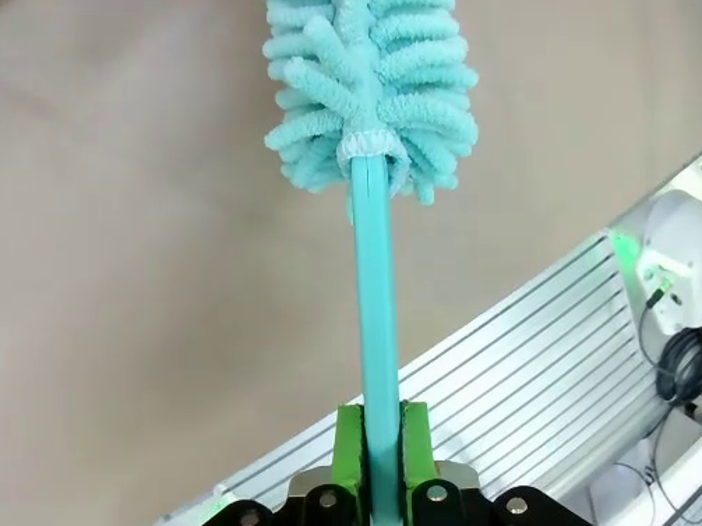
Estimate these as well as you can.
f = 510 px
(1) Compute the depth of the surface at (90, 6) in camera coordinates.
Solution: 287 millimetres.
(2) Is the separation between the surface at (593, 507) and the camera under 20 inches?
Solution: No.
